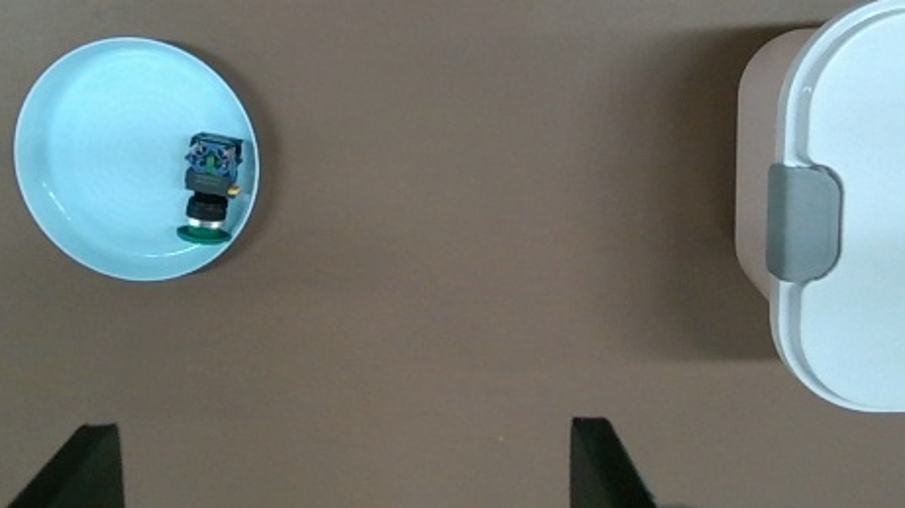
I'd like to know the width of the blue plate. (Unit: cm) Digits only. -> 18.1
